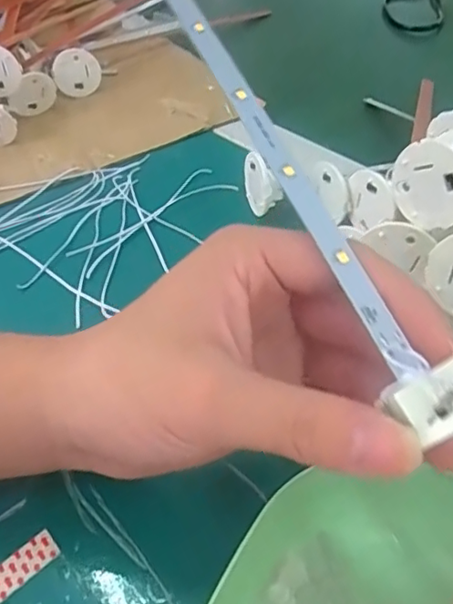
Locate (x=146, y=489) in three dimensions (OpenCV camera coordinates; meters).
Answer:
(-0.034, 0.078, 0.249)

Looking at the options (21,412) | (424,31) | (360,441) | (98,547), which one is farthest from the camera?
(424,31)

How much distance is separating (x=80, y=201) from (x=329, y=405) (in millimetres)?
277

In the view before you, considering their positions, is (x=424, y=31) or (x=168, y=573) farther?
(x=424, y=31)

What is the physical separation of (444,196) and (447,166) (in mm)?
13

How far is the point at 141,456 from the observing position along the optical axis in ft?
0.566

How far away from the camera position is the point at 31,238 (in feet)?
1.199

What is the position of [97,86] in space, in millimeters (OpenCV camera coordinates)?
(-112, -188, 489)

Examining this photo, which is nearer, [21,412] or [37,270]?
[21,412]

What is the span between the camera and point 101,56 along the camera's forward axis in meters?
0.531

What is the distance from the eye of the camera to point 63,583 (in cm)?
22.7

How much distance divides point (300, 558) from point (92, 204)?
254 millimetres

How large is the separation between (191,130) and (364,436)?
0.334 meters

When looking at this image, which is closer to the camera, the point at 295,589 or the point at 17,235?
the point at 295,589

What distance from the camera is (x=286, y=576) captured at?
21.3 cm

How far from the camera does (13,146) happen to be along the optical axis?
17.17 inches

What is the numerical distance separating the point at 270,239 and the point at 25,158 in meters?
0.308

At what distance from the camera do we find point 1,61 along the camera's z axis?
419 mm

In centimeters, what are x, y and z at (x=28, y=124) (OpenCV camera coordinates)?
(-15.8, -14.2, 44.9)

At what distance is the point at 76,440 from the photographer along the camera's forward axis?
0.184 metres

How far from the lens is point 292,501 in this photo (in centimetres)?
21.6

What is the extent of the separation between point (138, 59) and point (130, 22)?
11.6 centimetres

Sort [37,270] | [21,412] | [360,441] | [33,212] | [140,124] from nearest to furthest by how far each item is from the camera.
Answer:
[360,441], [21,412], [37,270], [33,212], [140,124]
